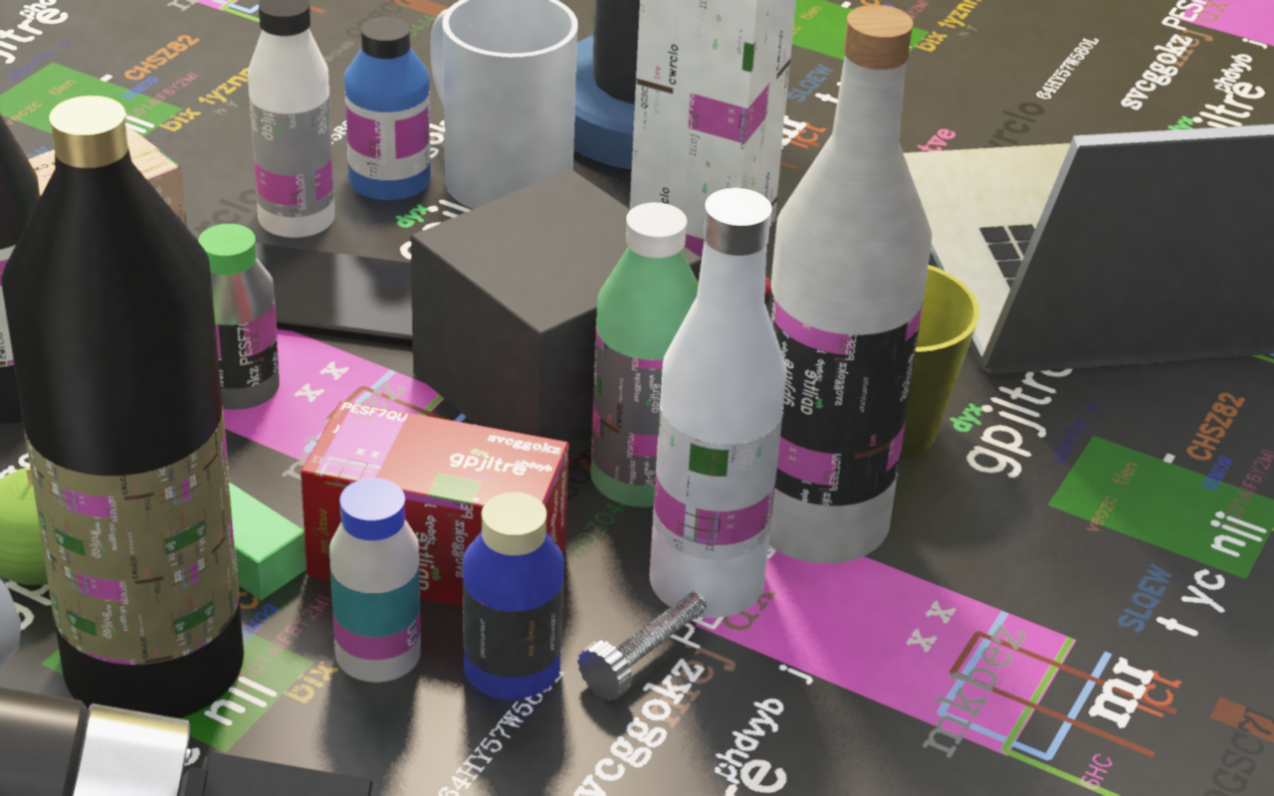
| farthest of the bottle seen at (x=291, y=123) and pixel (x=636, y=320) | The bottle seen at (x=291, y=123). |
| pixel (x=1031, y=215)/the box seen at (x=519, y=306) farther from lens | Pixel (x=1031, y=215). |
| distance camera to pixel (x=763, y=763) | 1.1 metres. |
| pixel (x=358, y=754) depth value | 1.1 metres. |
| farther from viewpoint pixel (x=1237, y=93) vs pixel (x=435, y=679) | Pixel (x=1237, y=93). |
